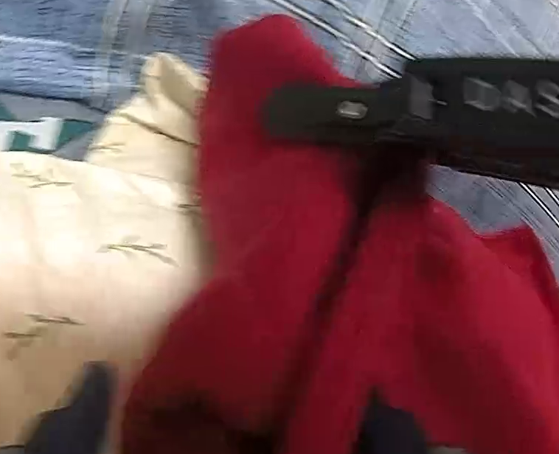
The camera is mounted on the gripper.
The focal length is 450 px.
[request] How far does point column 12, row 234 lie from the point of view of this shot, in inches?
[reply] about 5.5 in
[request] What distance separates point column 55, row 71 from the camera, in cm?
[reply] about 22.2 cm
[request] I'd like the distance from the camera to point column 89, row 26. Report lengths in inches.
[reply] about 8.5 in
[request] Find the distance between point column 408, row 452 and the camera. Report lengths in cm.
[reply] about 8.1 cm
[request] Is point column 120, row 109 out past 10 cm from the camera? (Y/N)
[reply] Y
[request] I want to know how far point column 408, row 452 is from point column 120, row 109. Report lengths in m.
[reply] about 0.228 m
